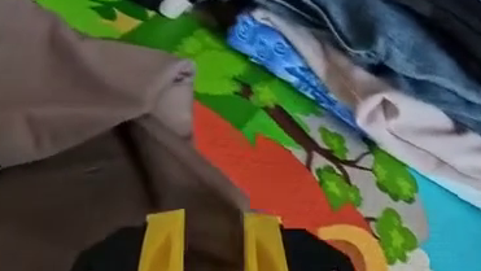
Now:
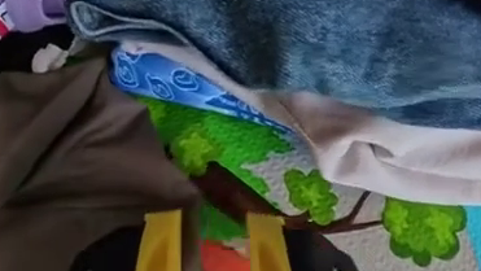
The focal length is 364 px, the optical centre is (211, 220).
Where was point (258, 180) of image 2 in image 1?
[304, 123]
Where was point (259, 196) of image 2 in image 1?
[305, 131]
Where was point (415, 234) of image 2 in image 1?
[390, 184]
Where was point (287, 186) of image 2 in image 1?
[320, 133]
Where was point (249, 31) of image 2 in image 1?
[359, 23]
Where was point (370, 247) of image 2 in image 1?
[364, 182]
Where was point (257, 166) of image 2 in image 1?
[304, 117]
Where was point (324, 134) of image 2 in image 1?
[366, 92]
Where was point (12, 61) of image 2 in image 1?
out of view
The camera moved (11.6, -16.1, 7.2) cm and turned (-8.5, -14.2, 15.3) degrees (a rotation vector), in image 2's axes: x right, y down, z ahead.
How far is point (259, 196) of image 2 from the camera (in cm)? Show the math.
In image 1: (305, 131)
Lens distortion: small
Corrected for the turn = (305, 131) rotated by (8.5, 14.2, -15.3) degrees = (377, 21)
Shift in y = 21 - 196 = -175 px
Pixels from centre = 21 - 220 = -199 px
Depth = (focal length × move down - pixels from centre × move ahead) / shift = (364 × (-16.1) - (-199) × 7.2) / (-175) = (-5860.4 - (-1432.8)) / (-175) = -4427.6 / (-175) = 25.3 cm
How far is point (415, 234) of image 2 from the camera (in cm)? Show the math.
In image 1: (390, 184)
Lens distortion: too large to triangulate
Depth by eye ≈ 22.7 cm
